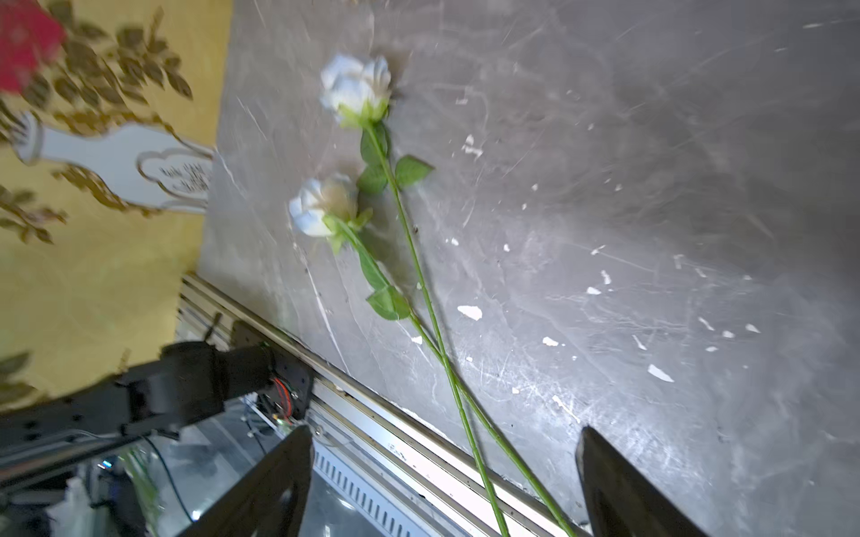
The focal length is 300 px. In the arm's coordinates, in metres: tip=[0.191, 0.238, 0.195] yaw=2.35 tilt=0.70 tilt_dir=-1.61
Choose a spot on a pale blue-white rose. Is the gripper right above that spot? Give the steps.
Pale blue-white rose: pixel (329, 196)
Spot straight below the gripper: (551, 340)
Offset right in the image ≈ -0.222 m
Offset up in the image ≈ 0.132 m
Image right, in the arm's axes = (cos(yaw), sin(yaw)) = (cos(2.35), sin(2.35)) = (-0.703, 0.711)
Image up, in the arm's axes = (-sin(yaw), cos(yaw)) = (-0.711, -0.703)
Move = offset right * image right + offset up * image up = -0.222 * (-0.703, 0.711) + 0.132 * (-0.711, -0.703) = (0.062, -0.251) m
Target = tip + move = (0.191, 0.238) + (0.062, -0.251) = (0.253, -0.013) m
Length of the move = sqrt(0.062^2 + (-0.251)^2) = 0.259 m
Lined up (within 0.02 m)? 0.259 >= 0.02, so no
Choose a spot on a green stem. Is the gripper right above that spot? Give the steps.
Green stem: pixel (368, 129)
Spot straight below the gripper: (551, 340)
Offset right in the image ≈ -0.195 m
Offset up in the image ≈ 0.208 m
Image right, in the arm's axes = (cos(yaw), sin(yaw)) = (cos(2.35), sin(2.35)) = (-0.703, 0.711)
Image up, in the arm's axes = (-sin(yaw), cos(yaw)) = (-0.711, -0.703)
Move = offset right * image right + offset up * image up = -0.195 * (-0.703, 0.711) + 0.208 * (-0.711, -0.703) = (-0.011, -0.285) m
Target = tip + move = (0.191, 0.238) + (-0.011, -0.285) = (0.180, -0.047) m
Length of the move = sqrt((-0.011)^2 + (-0.285)^2) = 0.285 m
Lined up (within 0.02 m)? 0.285 >= 0.02, so no
